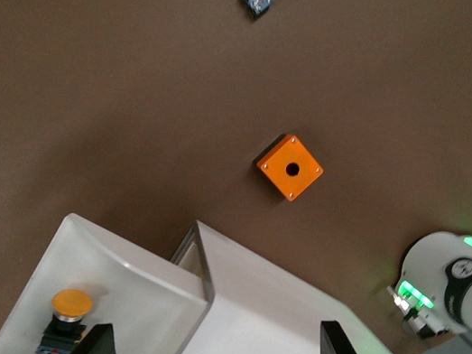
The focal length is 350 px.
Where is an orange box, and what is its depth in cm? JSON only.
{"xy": [288, 163], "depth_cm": 54.7}
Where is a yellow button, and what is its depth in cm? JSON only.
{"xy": [71, 303], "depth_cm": 35.4}
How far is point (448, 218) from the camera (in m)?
0.691
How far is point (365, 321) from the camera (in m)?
0.728
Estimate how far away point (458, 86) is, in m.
0.619
